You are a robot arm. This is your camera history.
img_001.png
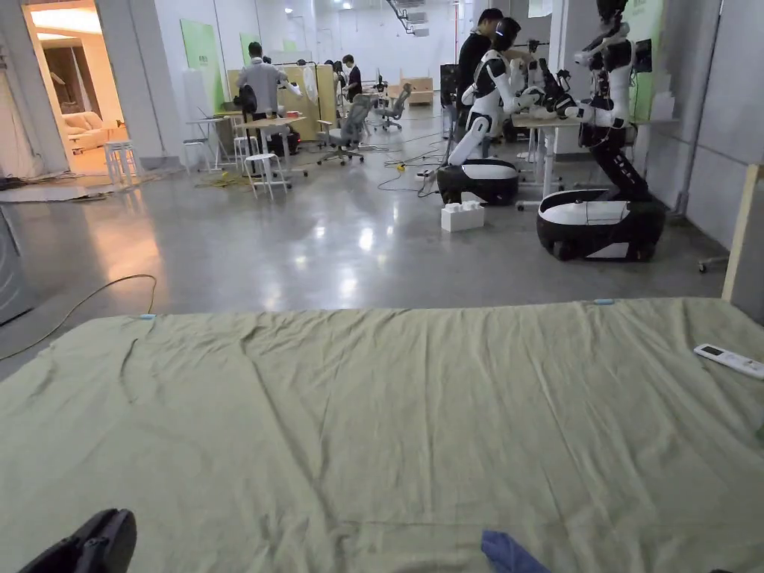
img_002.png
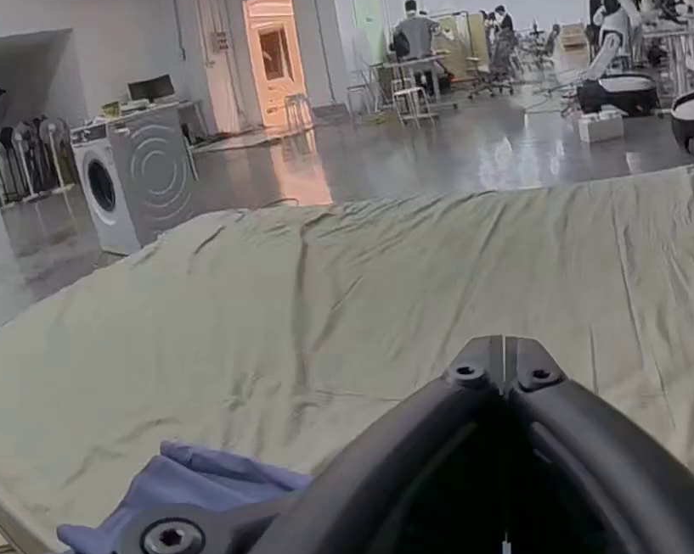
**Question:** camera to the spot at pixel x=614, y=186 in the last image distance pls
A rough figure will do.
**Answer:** Approximately 98cm.

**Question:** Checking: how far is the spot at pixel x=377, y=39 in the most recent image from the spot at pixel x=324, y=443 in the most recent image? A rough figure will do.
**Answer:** Approximately 774cm.

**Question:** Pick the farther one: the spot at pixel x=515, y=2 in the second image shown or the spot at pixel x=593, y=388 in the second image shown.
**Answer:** The spot at pixel x=515, y=2 in the second image shown.

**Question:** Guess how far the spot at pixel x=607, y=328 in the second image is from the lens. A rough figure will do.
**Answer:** Approximately 57cm.

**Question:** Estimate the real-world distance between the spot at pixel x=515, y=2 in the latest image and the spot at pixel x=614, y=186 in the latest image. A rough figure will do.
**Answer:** Approximately 662cm.

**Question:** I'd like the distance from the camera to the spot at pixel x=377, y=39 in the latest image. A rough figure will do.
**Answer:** Approximately 717cm.

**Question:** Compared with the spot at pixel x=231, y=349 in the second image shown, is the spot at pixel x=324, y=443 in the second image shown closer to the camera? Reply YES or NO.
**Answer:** YES.

